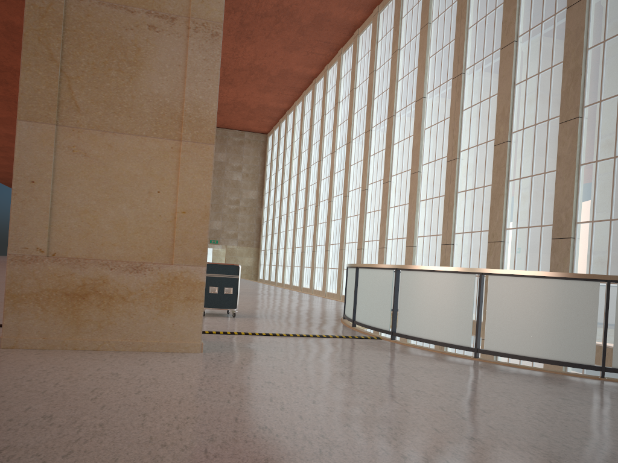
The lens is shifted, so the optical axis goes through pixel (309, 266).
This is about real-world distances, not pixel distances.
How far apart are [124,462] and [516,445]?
3508 millimetres

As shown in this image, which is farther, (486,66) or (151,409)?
(486,66)

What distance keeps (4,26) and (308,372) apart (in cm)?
4144

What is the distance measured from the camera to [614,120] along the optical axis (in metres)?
14.4

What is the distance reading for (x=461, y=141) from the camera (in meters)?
21.7

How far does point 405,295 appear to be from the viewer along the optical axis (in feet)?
39.5

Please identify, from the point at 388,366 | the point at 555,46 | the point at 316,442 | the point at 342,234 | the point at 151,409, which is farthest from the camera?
the point at 342,234

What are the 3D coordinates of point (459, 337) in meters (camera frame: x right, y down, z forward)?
(3.02, 1.43, 10.69)

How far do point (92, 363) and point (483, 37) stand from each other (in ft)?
63.6

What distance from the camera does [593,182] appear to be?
14914mm

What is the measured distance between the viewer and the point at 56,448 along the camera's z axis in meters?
4.15

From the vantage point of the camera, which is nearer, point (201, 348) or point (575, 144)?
point (201, 348)

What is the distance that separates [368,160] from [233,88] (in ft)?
72.4

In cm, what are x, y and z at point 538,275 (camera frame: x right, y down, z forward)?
(414, 17, 965)

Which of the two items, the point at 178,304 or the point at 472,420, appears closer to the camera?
the point at 472,420

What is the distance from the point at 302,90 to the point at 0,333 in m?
41.6

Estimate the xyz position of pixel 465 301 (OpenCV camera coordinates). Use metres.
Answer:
(3.11, 0.70, 10.64)

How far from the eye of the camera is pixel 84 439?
4.40 m

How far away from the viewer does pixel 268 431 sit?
493 cm

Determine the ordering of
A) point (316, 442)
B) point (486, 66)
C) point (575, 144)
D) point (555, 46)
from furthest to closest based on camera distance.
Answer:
1. point (486, 66)
2. point (555, 46)
3. point (575, 144)
4. point (316, 442)

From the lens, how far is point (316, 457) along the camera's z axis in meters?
4.33

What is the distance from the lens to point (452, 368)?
9.17 meters

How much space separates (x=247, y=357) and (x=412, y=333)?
443 centimetres
